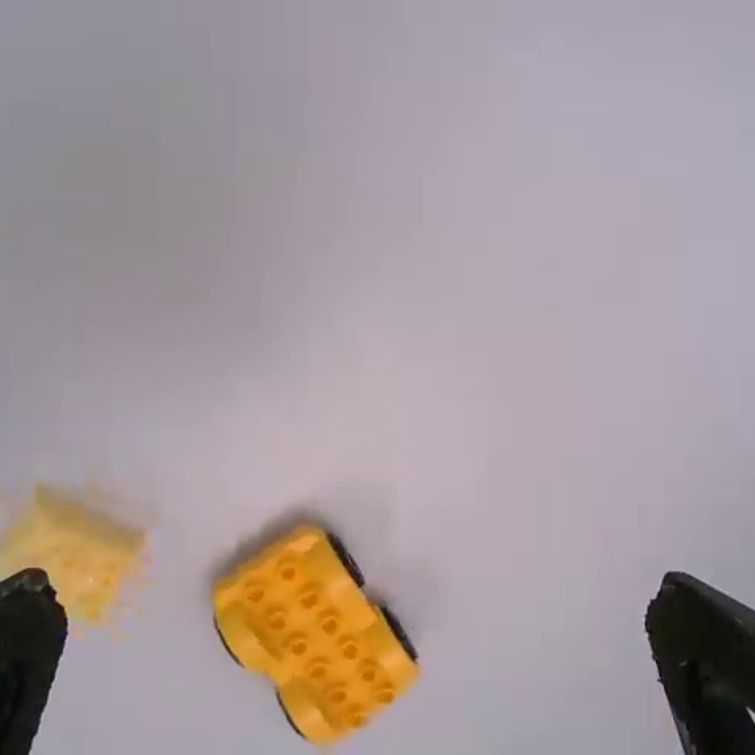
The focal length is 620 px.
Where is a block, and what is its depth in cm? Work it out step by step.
Position in the image: (296, 617)
Edge pixels: (262, 674), (367, 598)
Apparent span = √((367 − 262)² + (674 − 598)²) = 130 px
Actual span ≈ 5.3 cm
Depth = focal length × actual span / apparent span = 620 × 5.3 / 130 = 25.3 cm
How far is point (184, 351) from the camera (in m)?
0.24
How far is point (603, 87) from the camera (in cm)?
25.4
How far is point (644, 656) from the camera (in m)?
0.34
